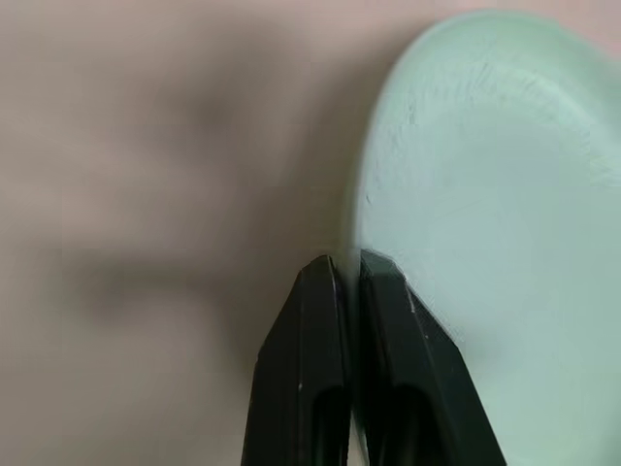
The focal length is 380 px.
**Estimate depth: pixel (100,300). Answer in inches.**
I'd estimate 3.9 inches.

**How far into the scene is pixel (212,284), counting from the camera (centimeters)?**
Roughly 11.0 centimeters from the viewpoint.

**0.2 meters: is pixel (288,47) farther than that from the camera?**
No

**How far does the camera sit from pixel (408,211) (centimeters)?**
I'd say 11.6 centimeters.

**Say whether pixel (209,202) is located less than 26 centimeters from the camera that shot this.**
Yes

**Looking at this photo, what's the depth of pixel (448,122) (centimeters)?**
13.0 centimeters.

